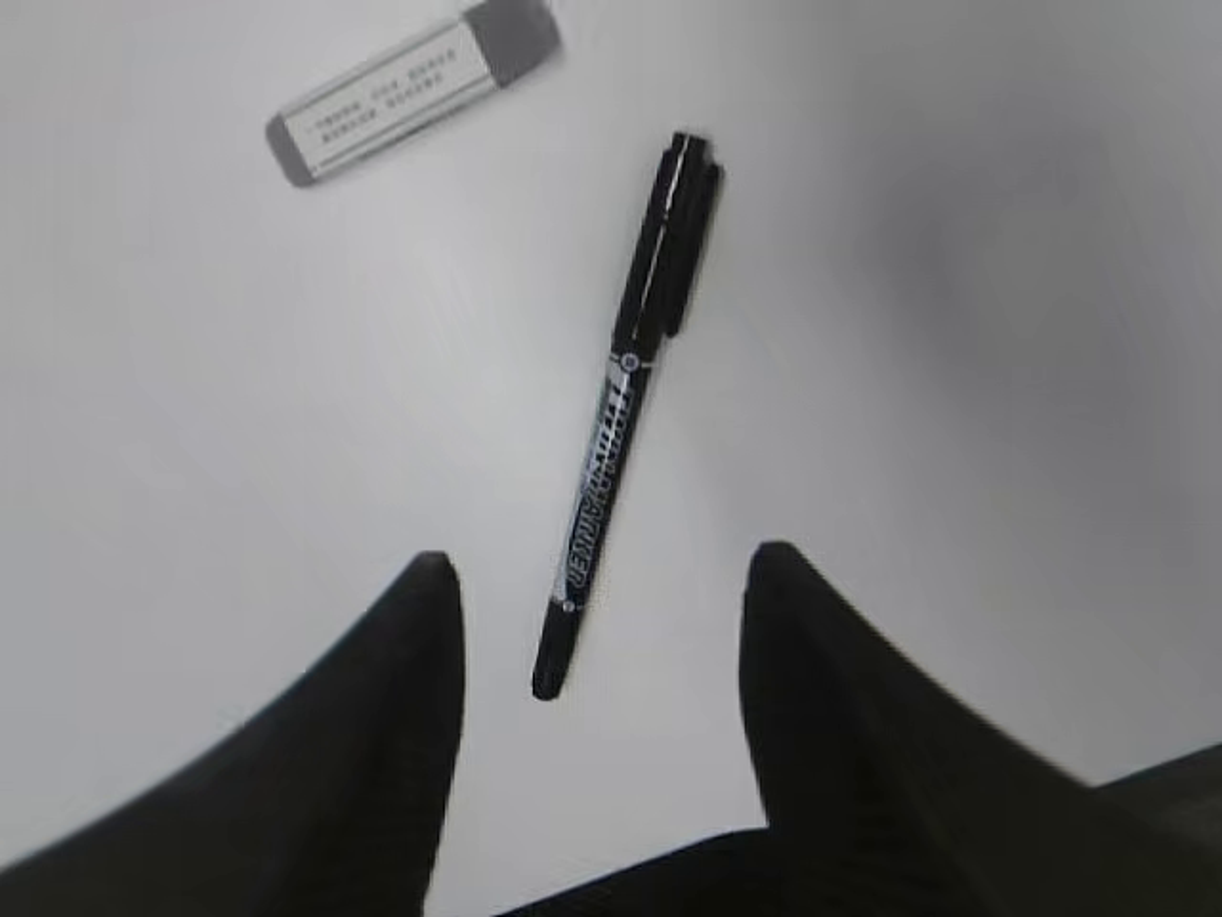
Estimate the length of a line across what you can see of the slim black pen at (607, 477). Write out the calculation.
Actual span ≈ 13.9 cm
Edges: (547, 700), (700, 136)
Span in pixels = sqrt((700 - 547)^2 + (700 - 136)^2) = 584 px
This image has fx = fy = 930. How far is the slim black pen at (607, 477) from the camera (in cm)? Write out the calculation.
Distance = focal length * actual span / span in pixels = 930 * 13.9 / 584 = 22.1 cm
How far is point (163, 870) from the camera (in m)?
0.059
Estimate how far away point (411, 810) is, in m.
0.094
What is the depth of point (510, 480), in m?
0.226
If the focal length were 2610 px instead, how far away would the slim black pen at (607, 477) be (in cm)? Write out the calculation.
Distance = focal length * actual span / span in pixels = 2610 * 13.9 / 584 = 62.1 cm
